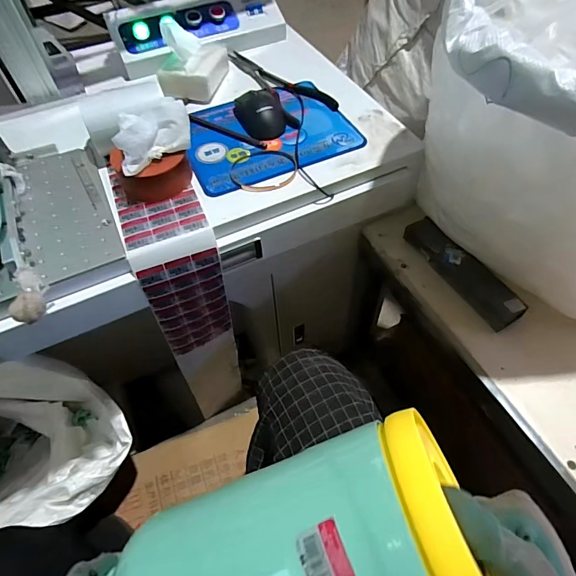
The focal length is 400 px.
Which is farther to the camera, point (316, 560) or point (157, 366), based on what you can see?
point (157, 366)

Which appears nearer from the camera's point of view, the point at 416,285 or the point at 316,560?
the point at 316,560

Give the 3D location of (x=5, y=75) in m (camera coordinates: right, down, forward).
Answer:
(-0.446, -0.336, 0.637)

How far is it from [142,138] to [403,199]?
15.55 inches

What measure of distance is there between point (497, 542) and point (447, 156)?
16.35 inches

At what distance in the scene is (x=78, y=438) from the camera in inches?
33.39

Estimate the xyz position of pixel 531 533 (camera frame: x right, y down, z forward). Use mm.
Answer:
(131, 132, 217)

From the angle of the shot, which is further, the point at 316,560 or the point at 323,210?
the point at 323,210

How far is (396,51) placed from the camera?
2.799ft

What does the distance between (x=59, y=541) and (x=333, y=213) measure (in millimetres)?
548

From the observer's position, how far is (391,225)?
2.126 feet

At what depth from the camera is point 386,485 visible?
8.49 inches

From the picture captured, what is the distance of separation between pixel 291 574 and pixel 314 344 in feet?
2.297

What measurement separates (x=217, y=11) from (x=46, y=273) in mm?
584

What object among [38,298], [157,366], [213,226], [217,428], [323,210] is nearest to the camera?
[38,298]

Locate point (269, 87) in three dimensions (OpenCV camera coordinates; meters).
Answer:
(-0.032, -0.341, 0.684)

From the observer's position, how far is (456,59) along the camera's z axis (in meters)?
0.379

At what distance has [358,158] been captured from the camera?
1.916 feet

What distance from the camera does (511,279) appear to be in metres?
0.541

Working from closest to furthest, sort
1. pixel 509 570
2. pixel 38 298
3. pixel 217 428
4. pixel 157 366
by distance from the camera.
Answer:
pixel 509 570 < pixel 38 298 < pixel 217 428 < pixel 157 366

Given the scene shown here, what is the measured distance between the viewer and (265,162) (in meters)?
0.580

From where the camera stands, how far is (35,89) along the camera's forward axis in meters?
0.663

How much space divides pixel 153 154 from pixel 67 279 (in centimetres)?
19.0
